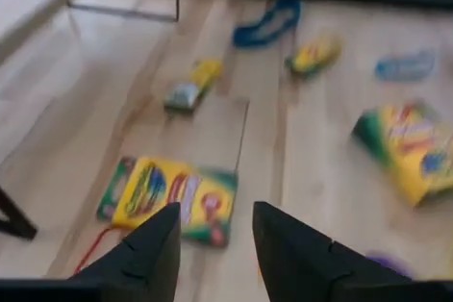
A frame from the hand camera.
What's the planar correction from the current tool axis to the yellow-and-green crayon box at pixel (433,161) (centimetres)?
right 20.4; down 4.0
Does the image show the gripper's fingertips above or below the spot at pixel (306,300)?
above
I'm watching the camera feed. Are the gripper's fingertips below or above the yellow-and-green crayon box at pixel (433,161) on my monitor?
below
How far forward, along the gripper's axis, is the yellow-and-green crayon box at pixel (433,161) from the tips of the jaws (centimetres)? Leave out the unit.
16.1
